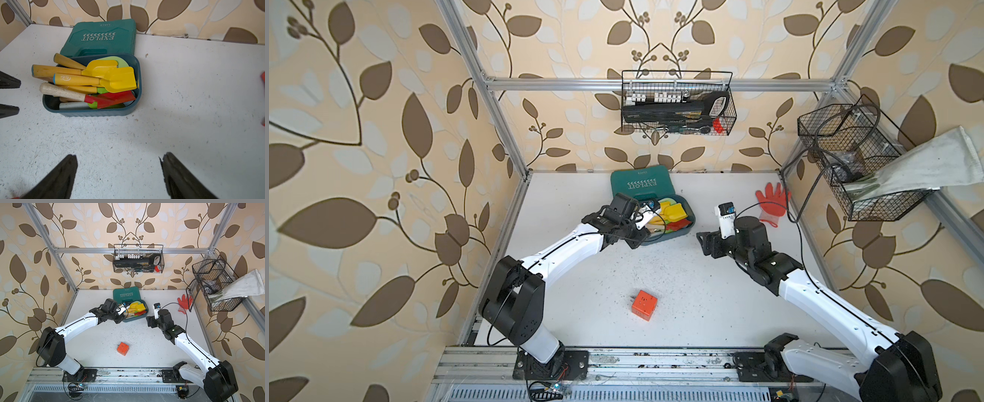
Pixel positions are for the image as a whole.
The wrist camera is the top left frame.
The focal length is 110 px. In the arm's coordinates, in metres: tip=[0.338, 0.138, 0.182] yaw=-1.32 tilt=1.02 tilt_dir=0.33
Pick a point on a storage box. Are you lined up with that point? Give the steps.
Storage box: pixel (93, 113)
Spot straight below the gripper: (127, 167)
Offset right in the image ~ -0.077 m
Offset up in the image ~ 0.103 m
Image right, in the arm's axes = (cos(yaw), sin(yaw)) = (cos(-1.32), sin(-1.32)) = (0.248, -0.969)
Image up, in the arm's axes = (-sin(yaw), cos(yaw)) = (0.969, 0.248)
Move = offset right * image right + offset up * image up = -0.077 * (0.248, -0.969) + 0.103 * (0.969, 0.248) = (0.081, 0.100) m
New position = tip + move = (0.338, 0.138) + (0.081, 0.100) = (0.419, 0.238) m
Distance to move = sqrt(0.081**2 + 0.100**2) = 0.129 m
Lined up (within 0.02 m)? 0.129 >= 0.02, so no
